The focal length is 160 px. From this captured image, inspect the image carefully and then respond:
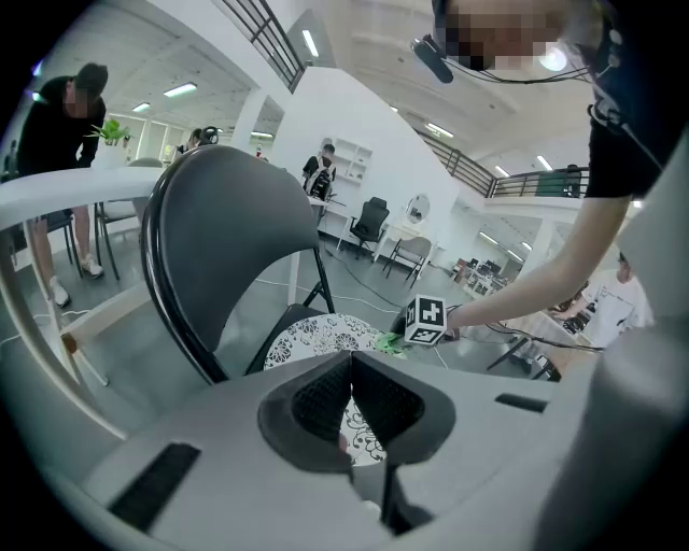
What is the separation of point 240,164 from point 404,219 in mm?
3143

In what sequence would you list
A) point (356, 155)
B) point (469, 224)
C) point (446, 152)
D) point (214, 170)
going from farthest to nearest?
1. point (469, 224)
2. point (446, 152)
3. point (356, 155)
4. point (214, 170)

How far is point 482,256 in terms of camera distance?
17.410 feet

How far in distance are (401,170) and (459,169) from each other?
8.724 feet

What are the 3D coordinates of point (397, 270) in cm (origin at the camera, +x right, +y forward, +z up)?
(93.0, 291.5, 5.8)

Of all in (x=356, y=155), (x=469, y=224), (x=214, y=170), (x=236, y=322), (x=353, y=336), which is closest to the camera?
(x=214, y=170)

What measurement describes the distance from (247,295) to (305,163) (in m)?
2.649

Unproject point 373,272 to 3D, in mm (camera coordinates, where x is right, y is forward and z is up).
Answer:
(381, 2376, 15)

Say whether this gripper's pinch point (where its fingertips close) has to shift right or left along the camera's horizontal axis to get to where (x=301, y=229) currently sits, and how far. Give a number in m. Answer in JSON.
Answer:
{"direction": "left", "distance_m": 0.107}

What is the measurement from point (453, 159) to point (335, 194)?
3.705m

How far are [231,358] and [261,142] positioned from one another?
602.8cm

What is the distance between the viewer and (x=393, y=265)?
10.219ft

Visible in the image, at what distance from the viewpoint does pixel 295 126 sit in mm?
2320

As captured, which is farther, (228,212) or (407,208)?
(407,208)

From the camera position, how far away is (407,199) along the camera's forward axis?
2.765 meters

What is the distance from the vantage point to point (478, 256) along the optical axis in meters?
5.303

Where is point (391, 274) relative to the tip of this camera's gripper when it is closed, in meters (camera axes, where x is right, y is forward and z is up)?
(0.712, 2.491, 0.035)

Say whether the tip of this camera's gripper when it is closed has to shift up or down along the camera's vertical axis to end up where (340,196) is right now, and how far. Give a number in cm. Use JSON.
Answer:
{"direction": "up", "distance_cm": 146.1}

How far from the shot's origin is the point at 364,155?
2452mm

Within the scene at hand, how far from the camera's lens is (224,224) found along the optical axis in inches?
5.64

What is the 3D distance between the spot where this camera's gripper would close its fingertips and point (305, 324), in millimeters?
368

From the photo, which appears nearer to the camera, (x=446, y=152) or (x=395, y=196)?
(x=395, y=196)

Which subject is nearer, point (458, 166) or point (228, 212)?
point (228, 212)

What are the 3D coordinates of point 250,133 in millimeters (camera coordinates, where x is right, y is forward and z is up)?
(-1550, 1894, 2245)

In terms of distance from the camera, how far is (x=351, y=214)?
289.3 cm

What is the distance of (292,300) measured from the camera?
42.28 inches

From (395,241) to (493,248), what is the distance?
562.0cm
